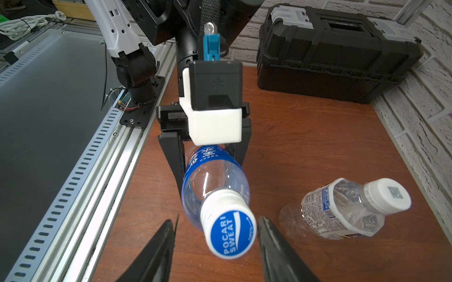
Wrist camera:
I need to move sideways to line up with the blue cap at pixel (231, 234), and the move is 0.2 inches to the right.
